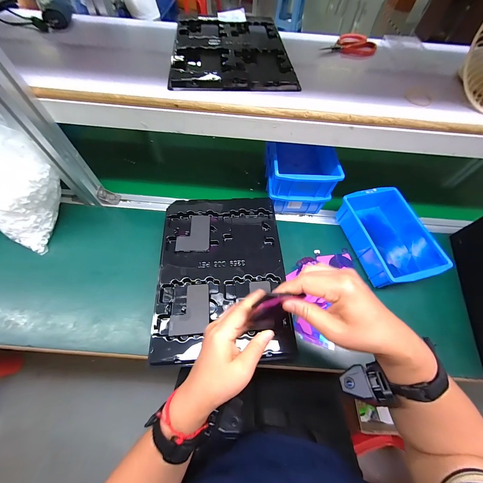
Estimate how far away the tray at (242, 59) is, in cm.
41.1
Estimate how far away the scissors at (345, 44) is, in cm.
45.5
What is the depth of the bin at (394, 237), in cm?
46.6
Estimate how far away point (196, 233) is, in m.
0.409
